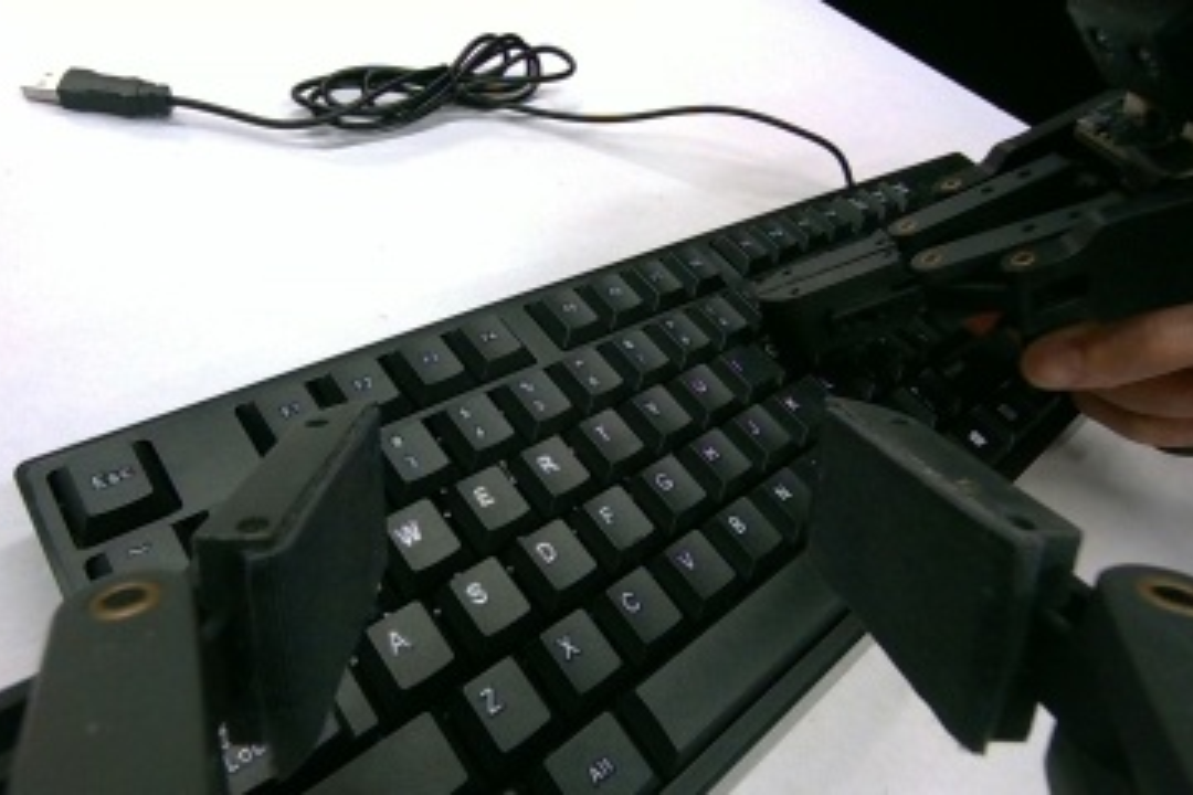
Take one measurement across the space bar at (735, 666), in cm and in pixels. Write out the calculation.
True size: about 1.6 cm
Edges: (707, 633), (758, 694)
Size in the image = sqrt((758 - 707)^2 + (694 - 633)^2) = 80 px
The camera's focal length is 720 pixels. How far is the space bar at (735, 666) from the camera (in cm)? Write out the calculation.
Depth = focal length * true size / size in the image = 720 * 1.6 / 80 = 14.4 cm
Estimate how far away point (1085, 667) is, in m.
0.06
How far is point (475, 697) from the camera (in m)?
0.13
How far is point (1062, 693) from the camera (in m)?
0.07
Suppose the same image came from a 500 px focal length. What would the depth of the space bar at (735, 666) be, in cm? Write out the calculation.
Depth = focal length * true size / size in the image = 500 * 1.6 / 80 = 10.0 cm
